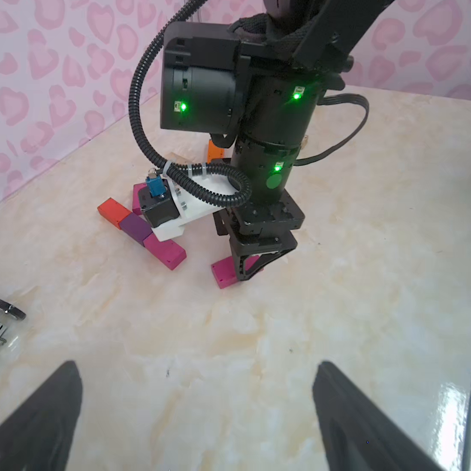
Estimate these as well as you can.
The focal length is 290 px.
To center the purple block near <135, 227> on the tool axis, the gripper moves 9.2 cm left and 12.9 cm down.
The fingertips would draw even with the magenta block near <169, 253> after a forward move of 26.2 cm.
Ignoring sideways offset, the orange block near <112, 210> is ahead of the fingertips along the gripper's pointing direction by 35.7 cm.
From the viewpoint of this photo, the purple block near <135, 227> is 43.7 cm away.
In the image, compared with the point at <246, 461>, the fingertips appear higher.
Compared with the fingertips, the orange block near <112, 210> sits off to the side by 13.6 cm left.
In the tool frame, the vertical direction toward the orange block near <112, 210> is down.
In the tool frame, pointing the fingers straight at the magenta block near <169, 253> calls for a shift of 3.6 cm left and 13.6 cm down.
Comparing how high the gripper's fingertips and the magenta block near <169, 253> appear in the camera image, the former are lower.
